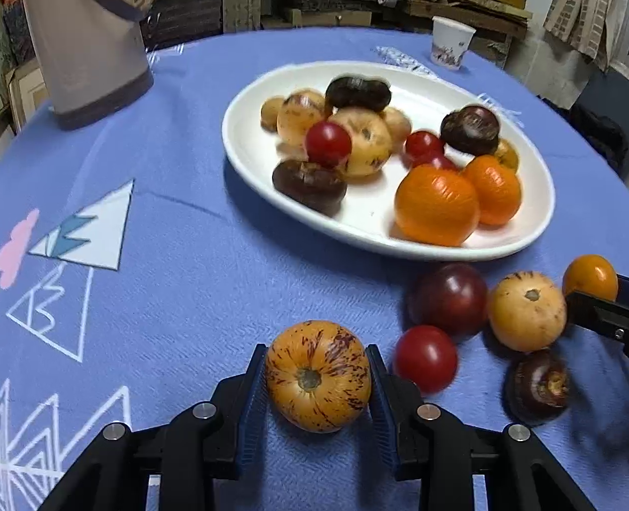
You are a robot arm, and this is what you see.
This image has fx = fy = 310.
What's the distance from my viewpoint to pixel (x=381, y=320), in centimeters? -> 15.3 centimeters or so.
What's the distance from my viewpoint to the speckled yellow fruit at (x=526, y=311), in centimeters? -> I'd estimate 11.8 centimeters.
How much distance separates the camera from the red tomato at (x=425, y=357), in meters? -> It's roughly 0.117 meters from the lens.
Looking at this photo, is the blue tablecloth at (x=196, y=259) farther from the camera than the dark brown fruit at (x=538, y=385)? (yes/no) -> yes
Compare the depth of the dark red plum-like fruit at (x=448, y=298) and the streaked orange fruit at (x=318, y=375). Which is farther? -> The dark red plum-like fruit, it's more distant.
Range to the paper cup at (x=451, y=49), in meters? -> Depth: 0.385 meters.
